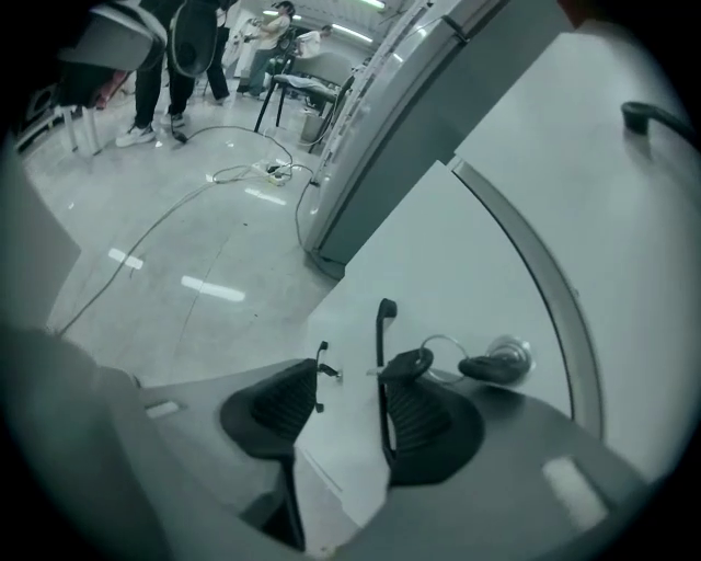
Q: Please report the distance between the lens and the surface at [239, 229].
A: 49.2 centimeters.
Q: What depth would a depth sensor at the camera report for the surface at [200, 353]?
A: 29.0 centimeters.
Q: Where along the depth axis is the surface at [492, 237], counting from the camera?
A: 7.9 centimeters.
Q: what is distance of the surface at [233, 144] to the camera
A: 70.6 centimeters.
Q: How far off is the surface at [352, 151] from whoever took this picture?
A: 28.0 centimeters.
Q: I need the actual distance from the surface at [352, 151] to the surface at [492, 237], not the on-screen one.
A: 31.4 centimeters.
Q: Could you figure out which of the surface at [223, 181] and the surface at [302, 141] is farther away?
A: The surface at [302, 141].
